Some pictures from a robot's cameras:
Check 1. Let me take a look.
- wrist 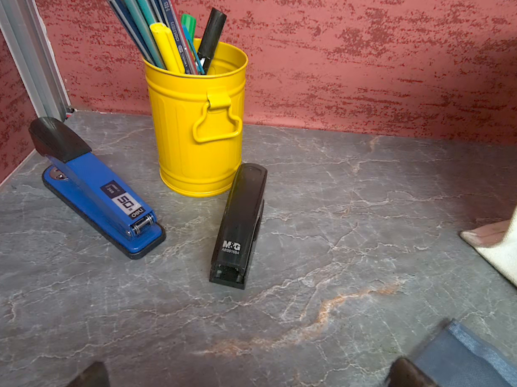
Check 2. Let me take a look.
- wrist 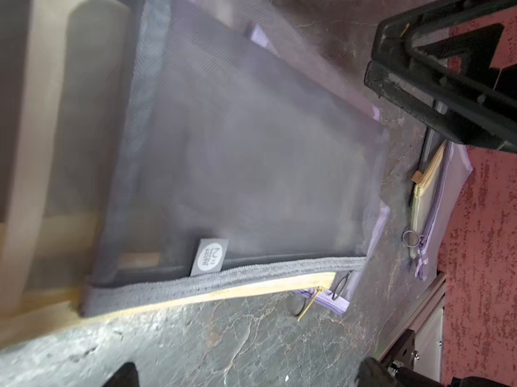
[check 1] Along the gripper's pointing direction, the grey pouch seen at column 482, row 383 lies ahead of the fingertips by 6.0 cm.
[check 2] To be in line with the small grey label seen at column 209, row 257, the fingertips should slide 2.4 cm to the left.
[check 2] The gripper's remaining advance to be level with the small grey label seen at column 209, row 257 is 7.3 cm.
